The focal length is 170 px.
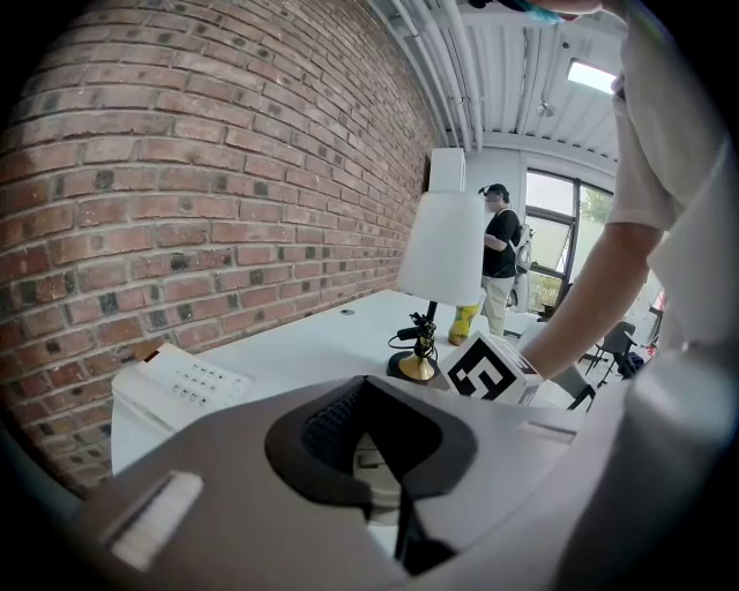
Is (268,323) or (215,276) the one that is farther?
(268,323)

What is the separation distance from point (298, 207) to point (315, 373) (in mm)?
475

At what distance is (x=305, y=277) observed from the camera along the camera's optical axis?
0.590 metres

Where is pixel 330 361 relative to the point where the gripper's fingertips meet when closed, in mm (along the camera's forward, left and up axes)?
(290, 92, -116)

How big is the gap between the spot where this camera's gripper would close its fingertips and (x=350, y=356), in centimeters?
34.2

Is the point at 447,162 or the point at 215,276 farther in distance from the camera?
the point at 447,162

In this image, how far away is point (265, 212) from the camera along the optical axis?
16.12 inches

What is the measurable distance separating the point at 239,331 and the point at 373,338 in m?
0.395

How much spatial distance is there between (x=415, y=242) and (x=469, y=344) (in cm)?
18.2

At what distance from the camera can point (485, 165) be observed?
198.7 centimetres

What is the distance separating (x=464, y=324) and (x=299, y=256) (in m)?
0.576

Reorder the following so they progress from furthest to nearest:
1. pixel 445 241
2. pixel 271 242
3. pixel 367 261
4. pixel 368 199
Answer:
pixel 367 261, pixel 368 199, pixel 271 242, pixel 445 241

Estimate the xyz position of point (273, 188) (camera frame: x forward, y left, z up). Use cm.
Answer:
(40.6, 25.4, 28.4)

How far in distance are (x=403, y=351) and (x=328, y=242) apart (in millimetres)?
467

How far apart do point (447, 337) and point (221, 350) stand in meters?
0.693

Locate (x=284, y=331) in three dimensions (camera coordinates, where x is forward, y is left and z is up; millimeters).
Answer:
(504, 250, -124)

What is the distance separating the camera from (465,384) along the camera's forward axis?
138mm

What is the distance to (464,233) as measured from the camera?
0.239 meters

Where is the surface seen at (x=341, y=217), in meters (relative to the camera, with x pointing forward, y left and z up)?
(0.666, 0.098, 0.299)

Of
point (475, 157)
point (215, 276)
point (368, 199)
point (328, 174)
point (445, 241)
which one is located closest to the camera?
point (445, 241)

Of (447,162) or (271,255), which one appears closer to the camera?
(271,255)

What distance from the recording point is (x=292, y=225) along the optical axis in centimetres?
49.4

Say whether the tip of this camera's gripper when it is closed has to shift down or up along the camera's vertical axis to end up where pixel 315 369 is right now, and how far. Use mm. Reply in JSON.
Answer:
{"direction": "down", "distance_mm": 123}

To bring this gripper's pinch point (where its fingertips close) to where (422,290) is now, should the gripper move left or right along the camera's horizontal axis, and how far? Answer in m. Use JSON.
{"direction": "right", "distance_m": 0.080}

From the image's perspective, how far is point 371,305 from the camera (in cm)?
82.4

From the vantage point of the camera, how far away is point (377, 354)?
44.7 centimetres

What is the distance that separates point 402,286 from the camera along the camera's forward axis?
0.960 feet
